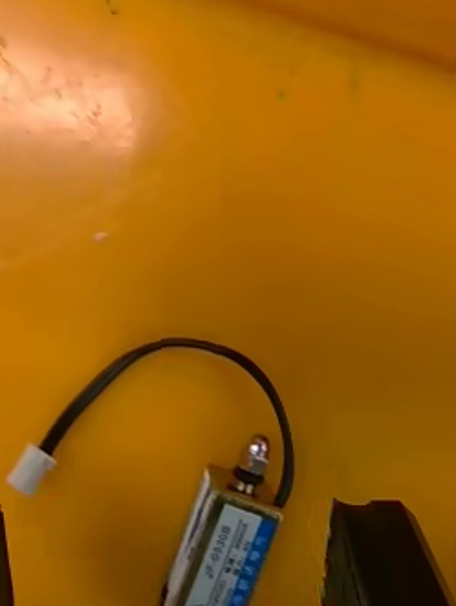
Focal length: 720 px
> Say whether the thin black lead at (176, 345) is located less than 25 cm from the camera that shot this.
yes
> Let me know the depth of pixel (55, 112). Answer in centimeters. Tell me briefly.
The camera sees pixel (55, 112) at a depth of 14.0 cm.
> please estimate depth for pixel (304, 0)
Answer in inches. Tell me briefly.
The camera sees pixel (304, 0) at a depth of 5.2 in.
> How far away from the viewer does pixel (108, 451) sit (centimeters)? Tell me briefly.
The distance from the camera to pixel (108, 451) is 14.8 cm.
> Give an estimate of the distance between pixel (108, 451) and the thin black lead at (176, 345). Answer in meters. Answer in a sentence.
The actual distance between pixel (108, 451) and the thin black lead at (176, 345) is close to 0.025 m.
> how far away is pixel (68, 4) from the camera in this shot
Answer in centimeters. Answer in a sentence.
Relative to the camera, pixel (68, 4) sits at a depth of 13.8 cm.
